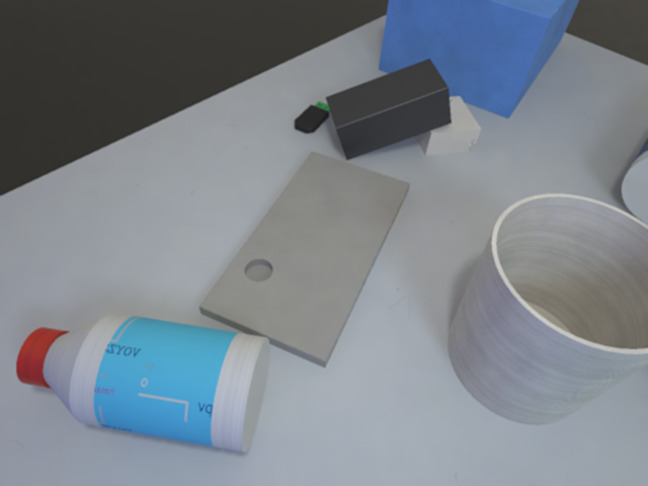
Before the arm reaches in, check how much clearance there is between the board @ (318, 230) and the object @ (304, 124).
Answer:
3.2 centimetres
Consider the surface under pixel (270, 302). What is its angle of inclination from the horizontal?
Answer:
0°
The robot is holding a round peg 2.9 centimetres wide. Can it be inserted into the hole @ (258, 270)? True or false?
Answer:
false
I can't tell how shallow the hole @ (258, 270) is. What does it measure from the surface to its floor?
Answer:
0.7 centimetres
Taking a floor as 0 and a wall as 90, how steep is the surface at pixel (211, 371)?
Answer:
8°
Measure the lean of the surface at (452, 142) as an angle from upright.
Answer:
0°
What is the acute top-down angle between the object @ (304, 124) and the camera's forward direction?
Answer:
26°
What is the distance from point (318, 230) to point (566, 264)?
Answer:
16.4 centimetres
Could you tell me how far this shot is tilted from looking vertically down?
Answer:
40°
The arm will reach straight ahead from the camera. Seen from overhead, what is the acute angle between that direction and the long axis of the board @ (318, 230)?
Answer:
20°
